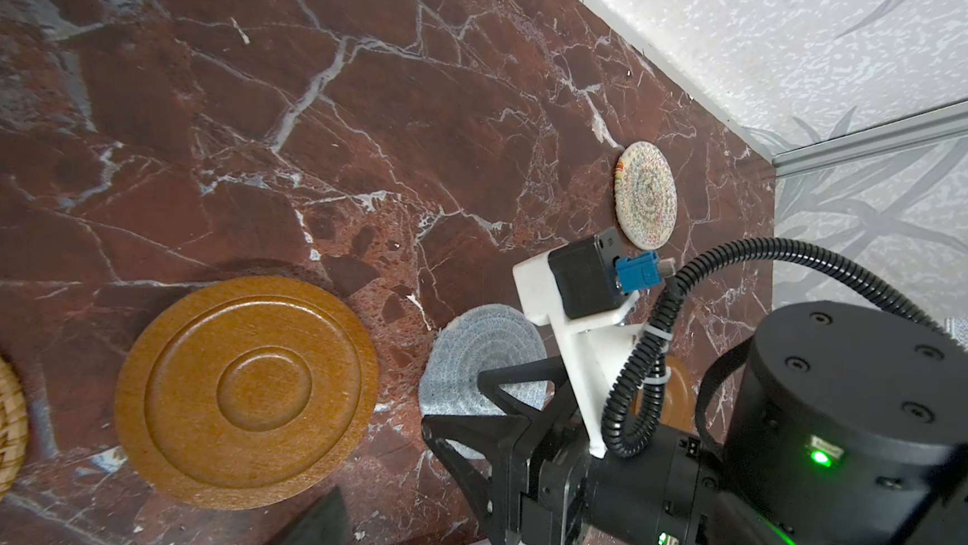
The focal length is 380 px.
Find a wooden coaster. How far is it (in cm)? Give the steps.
Position in the image: (249, 375)
Endpoints: (202, 289), (290, 495)
Apparent size = √((290 − 202)² + (495 − 289)²) = 224 px
Physical size ≈ 10.6 cm
Depth = focal length × physical size / apparent size = 380 × 10.6 / 224 = 18.0 cm
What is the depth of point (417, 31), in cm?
25.6
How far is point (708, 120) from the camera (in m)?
0.499
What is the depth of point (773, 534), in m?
0.076
